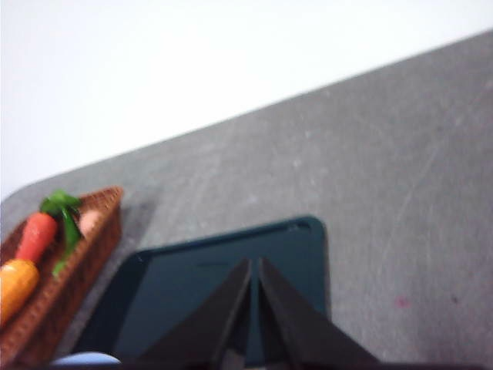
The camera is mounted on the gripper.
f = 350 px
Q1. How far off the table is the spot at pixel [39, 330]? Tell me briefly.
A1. Relative to the table, the height of the spot at pixel [39, 330] is 4.2 cm.

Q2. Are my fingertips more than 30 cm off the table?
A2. No

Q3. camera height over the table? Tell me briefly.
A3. The lens's height over the table is 25.0 cm.

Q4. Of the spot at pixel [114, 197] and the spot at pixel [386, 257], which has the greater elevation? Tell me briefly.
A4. The one that's higher is the spot at pixel [114, 197].

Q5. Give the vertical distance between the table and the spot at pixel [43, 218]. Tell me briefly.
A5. The spot at pixel [43, 218] is 6.7 cm above the table.

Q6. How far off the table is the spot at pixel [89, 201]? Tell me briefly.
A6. Relative to the table, the height of the spot at pixel [89, 201] is 5.6 cm.

